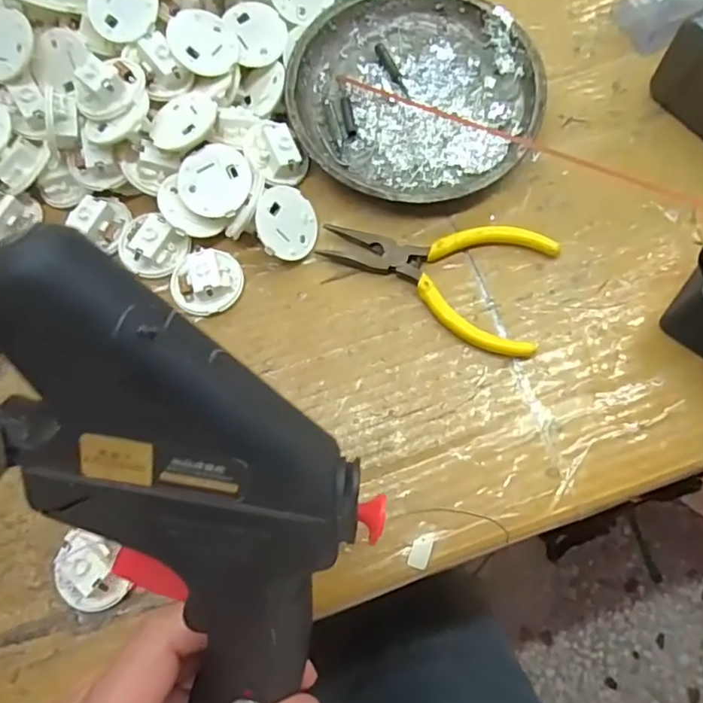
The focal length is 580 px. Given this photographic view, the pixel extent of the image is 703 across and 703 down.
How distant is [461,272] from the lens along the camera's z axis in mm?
311

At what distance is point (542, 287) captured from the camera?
0.308m

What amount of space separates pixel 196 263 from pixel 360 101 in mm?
141

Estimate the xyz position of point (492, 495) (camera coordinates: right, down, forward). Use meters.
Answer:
(0.067, 0.068, 0.277)

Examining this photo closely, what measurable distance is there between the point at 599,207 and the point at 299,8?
0.684 feet

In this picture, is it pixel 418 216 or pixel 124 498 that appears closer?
pixel 124 498

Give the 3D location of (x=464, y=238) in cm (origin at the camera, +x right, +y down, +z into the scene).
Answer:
(6.0, -6.1, 31.0)

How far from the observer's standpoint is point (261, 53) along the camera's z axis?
33.4 cm

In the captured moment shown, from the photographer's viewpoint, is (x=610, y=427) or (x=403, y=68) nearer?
(x=610, y=427)

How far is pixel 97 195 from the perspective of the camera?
326 mm

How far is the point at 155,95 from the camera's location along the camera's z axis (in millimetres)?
317

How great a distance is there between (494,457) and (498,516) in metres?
0.027

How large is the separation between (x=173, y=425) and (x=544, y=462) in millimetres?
198

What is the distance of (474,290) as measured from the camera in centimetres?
30.8

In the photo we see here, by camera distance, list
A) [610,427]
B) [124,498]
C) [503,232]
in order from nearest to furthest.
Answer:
[124,498] → [610,427] → [503,232]

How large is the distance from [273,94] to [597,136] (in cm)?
18.9

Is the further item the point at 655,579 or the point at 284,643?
the point at 655,579

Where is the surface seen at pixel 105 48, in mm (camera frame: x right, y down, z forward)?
(-137, -169, 321)

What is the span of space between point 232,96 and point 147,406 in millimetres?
257

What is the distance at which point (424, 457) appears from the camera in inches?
11.16

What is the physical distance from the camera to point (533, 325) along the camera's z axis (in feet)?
0.989

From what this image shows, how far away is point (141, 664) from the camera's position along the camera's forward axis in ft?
0.639

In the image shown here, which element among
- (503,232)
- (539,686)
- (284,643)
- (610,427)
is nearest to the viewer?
(284,643)
